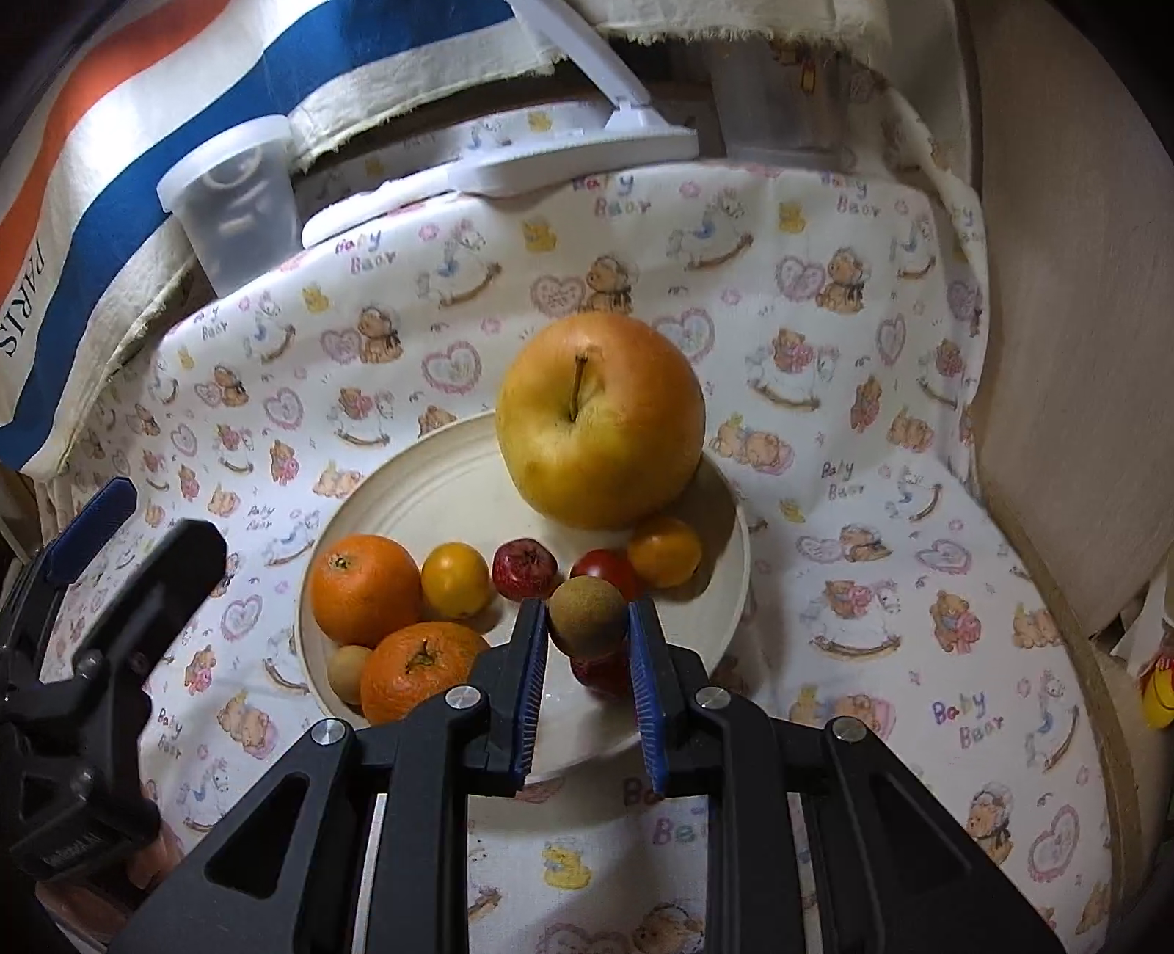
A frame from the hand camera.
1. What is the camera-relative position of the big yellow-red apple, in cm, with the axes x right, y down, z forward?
(0.5, -2.9, 15.0)
